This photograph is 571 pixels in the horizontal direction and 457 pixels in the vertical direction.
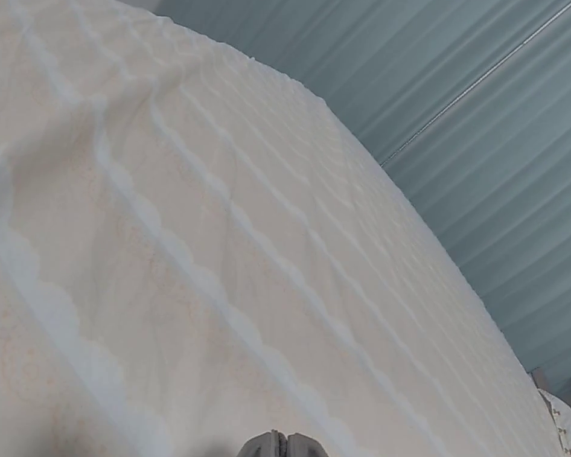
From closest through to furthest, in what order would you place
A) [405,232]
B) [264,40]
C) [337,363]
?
[337,363], [405,232], [264,40]

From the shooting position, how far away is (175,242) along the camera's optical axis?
16.9 cm

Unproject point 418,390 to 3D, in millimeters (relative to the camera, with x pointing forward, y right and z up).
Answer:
(253, 126, -147)

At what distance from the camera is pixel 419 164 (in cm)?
130.5

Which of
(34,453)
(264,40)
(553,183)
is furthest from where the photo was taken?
(264,40)

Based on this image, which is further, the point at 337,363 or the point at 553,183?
the point at 553,183

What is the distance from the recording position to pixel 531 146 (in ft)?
3.59

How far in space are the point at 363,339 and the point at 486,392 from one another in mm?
353

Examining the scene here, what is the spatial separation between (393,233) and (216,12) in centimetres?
167.0

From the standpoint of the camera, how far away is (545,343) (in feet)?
3.99

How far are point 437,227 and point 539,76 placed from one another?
2.584 ft

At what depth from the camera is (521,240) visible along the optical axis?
118.2cm

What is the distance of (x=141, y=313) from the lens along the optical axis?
125 mm

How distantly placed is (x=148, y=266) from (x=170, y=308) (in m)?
0.02

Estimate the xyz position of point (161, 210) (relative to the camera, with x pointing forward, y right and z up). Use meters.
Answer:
(0.177, -0.072, 0.011)

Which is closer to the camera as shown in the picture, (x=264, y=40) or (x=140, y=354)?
(x=140, y=354)

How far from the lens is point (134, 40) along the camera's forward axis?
0.32 meters

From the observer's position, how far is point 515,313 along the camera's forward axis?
4.099 feet

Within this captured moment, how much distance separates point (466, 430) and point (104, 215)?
15.62 inches

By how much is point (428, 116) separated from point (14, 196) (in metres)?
1.43

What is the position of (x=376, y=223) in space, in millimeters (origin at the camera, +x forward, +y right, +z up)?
(506, 149, 11)

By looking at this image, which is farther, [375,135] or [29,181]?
[375,135]

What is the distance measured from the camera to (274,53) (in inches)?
58.33
